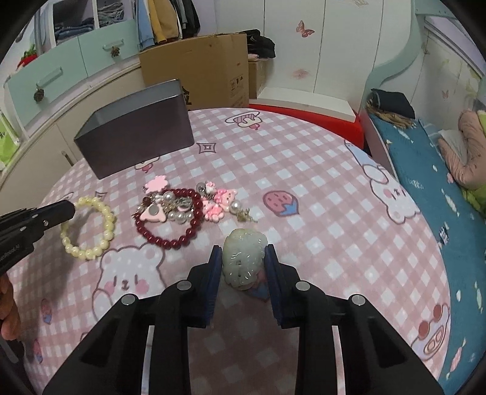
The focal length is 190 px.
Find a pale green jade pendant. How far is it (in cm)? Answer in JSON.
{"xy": [243, 261], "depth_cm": 12.0}
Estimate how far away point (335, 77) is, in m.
1.002
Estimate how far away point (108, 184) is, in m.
0.185
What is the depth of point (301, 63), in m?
1.006
